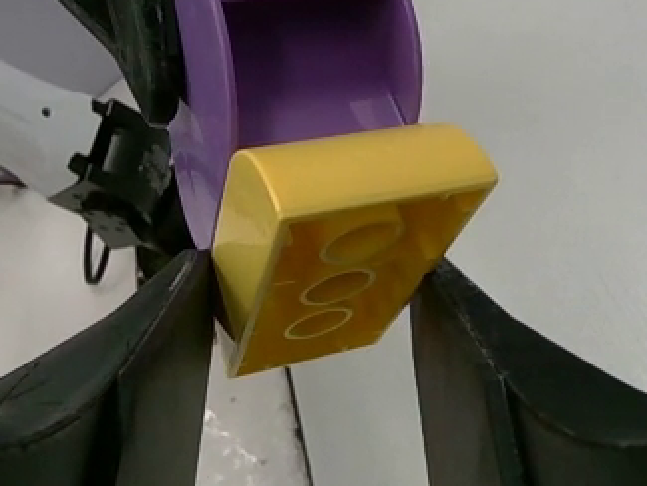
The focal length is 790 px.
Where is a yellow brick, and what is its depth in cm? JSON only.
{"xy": [349, 243], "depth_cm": 11.0}
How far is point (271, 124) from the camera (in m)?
0.122
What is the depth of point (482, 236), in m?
0.482
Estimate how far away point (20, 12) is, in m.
0.795
